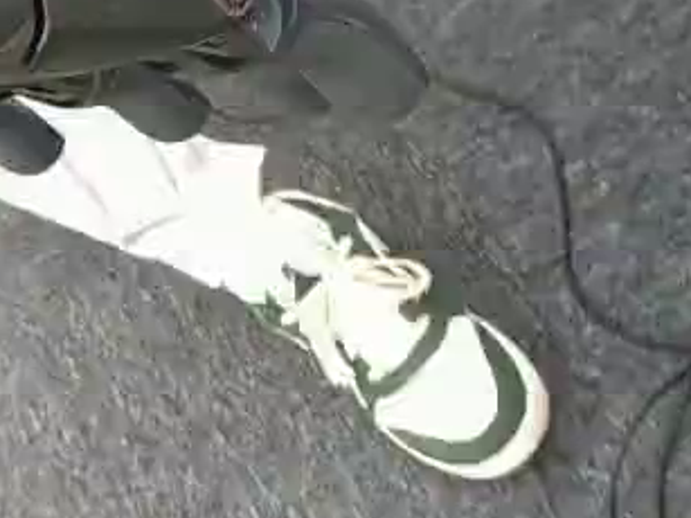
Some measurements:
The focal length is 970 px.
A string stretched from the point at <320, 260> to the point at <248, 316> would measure 155 mm.
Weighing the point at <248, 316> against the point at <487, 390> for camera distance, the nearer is the point at <487, 390>.
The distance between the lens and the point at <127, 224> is 659 mm.
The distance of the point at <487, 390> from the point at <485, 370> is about 13 mm.
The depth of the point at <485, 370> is 623 mm.
